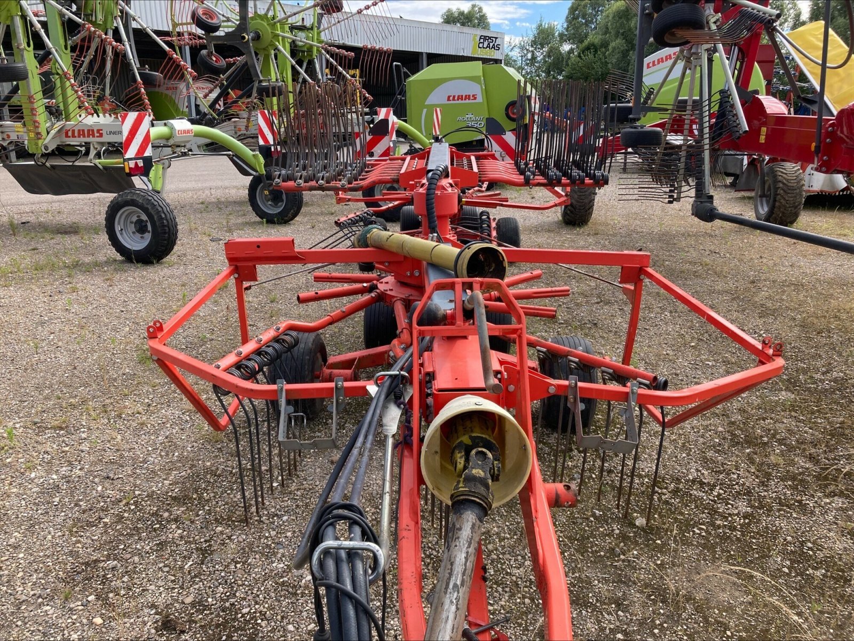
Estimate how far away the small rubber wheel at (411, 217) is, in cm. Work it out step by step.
Edge pixels: (410, 205), (410, 230)
Physical size ≈ 21.2 cm
Size in pixels = 230 − 205 = 25 px
Focal length ≈ 590 px
Depth = focal length × physical size / size in pixels = 590 × 21.2 / 25 = 500.3 cm
